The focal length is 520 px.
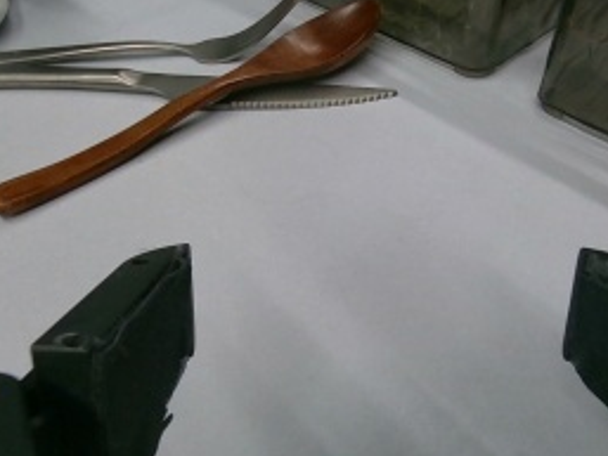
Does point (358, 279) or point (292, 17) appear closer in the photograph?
point (358, 279)

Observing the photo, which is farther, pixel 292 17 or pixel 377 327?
pixel 292 17

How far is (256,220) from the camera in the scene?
7.06 inches

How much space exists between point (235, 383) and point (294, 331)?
0.022 m

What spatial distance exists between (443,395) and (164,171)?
0.133 meters

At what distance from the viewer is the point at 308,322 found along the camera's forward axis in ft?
0.491

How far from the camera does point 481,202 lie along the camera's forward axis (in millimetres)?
173

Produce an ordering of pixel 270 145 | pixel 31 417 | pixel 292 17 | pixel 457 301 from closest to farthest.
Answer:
pixel 31 417 → pixel 457 301 → pixel 270 145 → pixel 292 17

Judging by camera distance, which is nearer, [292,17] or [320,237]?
[320,237]

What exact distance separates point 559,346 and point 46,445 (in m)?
0.123

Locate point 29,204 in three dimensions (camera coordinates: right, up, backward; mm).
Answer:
(-102, 9, -195)

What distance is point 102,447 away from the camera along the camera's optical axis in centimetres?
6.5

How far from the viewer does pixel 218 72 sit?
0.246 metres

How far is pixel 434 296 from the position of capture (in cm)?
15.0

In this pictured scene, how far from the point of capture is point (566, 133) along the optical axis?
191 millimetres

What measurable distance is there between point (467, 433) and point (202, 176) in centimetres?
13.0

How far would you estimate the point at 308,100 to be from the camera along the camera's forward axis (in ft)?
0.725

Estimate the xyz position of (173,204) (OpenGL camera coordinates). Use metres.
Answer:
(-0.047, 0.009, -0.190)

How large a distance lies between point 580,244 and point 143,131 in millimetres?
166

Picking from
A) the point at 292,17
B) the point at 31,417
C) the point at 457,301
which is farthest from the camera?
the point at 292,17

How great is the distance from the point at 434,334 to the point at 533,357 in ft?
0.087

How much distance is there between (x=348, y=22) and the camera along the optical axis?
0.230 m

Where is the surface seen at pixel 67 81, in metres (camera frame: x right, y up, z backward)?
(-0.111, 0.069, -0.249)
